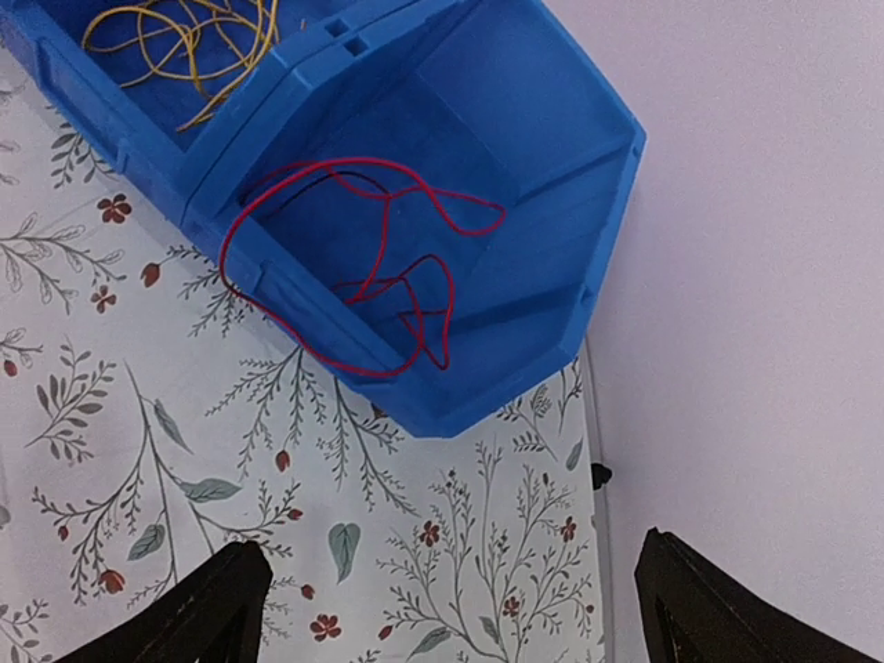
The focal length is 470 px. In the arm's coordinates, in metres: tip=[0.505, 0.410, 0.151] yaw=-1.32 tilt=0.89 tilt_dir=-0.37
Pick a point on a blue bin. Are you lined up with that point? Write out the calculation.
Blue bin: pixel (582, 166)
Going straight down, the gripper lands at: (274, 499)
Gap right in the image ≈ 0.171 m
Gap up in the image ≈ 0.206 m
Image right, in the arm's axes = (cos(yaw), sin(yaw)) = (cos(-1.32), sin(-1.32)) = (0.248, -0.969)
Image up, in the arm's axes = (-sin(yaw), cos(yaw)) = (0.969, 0.248)
Move = gap right × image right + gap up × image up = 0.171 × (0.248, -0.969) + 0.206 × (0.969, 0.248) = (0.242, -0.115) m
New position = tip + move = (0.505, 0.410) + (0.242, -0.115) = (0.747, 0.295) m
Length of the move = √(0.242² + (-0.115)²) = 0.268 m
Lined up (within 0.02 m)? 0.268 ≥ 0.02, so no
